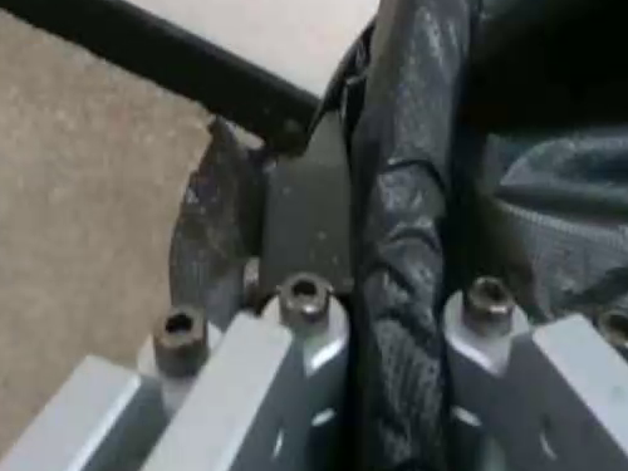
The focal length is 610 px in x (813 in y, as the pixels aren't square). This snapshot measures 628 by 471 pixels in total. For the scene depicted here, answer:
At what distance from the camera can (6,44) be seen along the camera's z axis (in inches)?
20.85

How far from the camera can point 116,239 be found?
48.5 centimetres

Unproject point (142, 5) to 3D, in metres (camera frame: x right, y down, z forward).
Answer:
(-0.159, -0.160, 0.552)

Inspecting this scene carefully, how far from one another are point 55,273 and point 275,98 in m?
0.241

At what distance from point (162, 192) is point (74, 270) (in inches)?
3.80

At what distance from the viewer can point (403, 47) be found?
0.120m

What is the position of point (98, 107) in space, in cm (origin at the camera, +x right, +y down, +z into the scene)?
(-19.3, -8.6, 54.0)

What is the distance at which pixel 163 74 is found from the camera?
58.0cm

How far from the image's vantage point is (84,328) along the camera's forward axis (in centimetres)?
43.9

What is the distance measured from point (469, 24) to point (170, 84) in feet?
1.637

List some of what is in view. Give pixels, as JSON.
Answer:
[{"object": "trash bag", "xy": [402, 204]}]

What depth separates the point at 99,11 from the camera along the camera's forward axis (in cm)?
55.0

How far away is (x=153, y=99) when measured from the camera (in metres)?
0.574

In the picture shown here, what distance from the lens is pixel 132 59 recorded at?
22.51 inches

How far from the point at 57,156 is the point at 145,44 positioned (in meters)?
0.121
